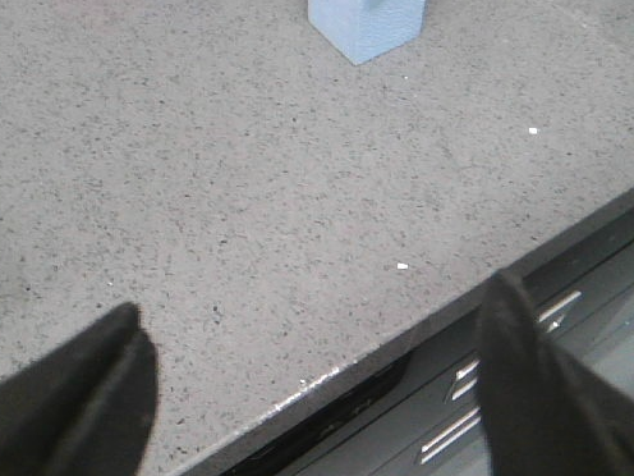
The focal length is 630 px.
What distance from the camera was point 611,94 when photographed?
424 mm

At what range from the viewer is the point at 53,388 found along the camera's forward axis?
0.262 feet

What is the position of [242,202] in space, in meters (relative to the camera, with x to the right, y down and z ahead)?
(-0.045, -0.021, 0.374)

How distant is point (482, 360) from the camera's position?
0.112 metres

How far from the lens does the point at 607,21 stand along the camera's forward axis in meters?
0.467

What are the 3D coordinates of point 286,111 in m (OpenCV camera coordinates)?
(-0.020, -0.084, 0.415)

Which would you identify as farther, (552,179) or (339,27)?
(339,27)

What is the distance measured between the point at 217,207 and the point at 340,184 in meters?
0.075

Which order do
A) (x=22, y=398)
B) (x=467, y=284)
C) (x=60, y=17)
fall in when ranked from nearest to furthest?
1. (x=22, y=398)
2. (x=467, y=284)
3. (x=60, y=17)

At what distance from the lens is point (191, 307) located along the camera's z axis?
0.337 meters

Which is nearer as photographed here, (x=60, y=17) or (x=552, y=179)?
(x=552, y=179)

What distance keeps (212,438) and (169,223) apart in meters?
0.127

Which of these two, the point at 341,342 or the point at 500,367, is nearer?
the point at 500,367

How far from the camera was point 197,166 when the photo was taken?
38.9cm

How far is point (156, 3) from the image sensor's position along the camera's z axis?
1.568ft

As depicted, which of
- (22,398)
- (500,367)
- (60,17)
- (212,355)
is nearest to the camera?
(22,398)

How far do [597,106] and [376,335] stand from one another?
0.229 metres

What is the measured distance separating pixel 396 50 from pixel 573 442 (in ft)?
1.309

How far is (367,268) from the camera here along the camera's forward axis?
1.147 feet

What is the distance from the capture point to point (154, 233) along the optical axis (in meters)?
0.362

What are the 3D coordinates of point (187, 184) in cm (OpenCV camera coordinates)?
(-7.9, -3.2, 38.1)

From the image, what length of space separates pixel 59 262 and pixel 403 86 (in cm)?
24.6

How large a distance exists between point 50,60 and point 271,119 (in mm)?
166
